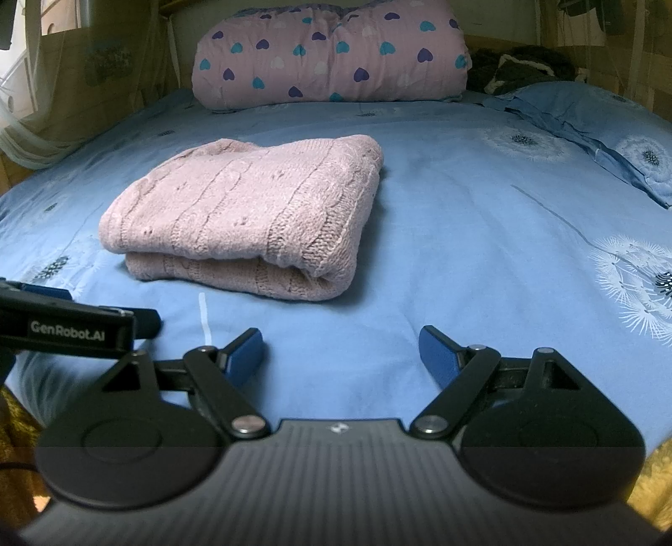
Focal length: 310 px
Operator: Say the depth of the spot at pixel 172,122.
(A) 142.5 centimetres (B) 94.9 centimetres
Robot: (B) 94.9 centimetres
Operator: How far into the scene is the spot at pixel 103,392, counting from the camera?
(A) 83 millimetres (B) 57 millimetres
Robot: (B) 57 millimetres
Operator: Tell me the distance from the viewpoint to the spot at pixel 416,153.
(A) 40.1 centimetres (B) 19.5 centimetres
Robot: (A) 40.1 centimetres
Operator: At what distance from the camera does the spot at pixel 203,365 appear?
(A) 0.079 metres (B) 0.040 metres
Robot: (A) 0.079 metres
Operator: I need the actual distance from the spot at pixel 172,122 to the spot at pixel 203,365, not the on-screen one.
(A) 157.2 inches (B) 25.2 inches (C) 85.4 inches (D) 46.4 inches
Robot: (D) 46.4 inches
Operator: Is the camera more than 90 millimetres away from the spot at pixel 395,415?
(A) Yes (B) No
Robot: (A) Yes
